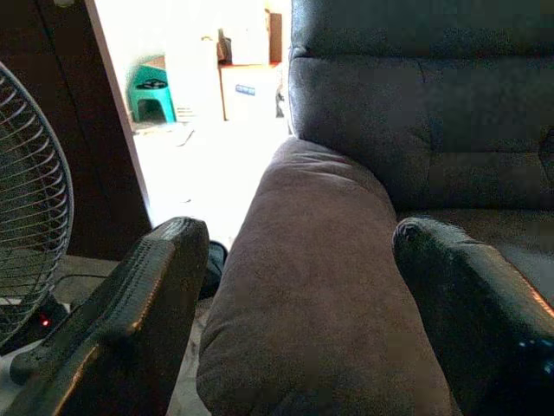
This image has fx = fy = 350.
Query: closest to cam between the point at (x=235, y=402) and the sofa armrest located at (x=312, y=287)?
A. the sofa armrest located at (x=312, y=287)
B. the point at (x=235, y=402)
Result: B.
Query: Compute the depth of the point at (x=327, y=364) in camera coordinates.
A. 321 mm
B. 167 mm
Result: A.
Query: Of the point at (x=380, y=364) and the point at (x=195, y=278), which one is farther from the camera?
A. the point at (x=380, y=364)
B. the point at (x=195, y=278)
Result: A.
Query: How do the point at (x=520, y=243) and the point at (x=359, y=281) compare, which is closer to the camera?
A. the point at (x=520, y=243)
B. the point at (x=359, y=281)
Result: B.
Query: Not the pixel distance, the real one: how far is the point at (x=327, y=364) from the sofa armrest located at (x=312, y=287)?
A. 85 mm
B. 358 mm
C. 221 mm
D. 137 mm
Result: A.
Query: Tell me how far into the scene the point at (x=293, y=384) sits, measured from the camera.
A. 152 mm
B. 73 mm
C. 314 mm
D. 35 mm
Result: C.
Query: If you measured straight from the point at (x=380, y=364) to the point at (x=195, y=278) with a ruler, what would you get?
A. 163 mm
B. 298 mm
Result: B.
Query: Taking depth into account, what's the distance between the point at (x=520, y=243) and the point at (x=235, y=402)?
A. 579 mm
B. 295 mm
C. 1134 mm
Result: A.
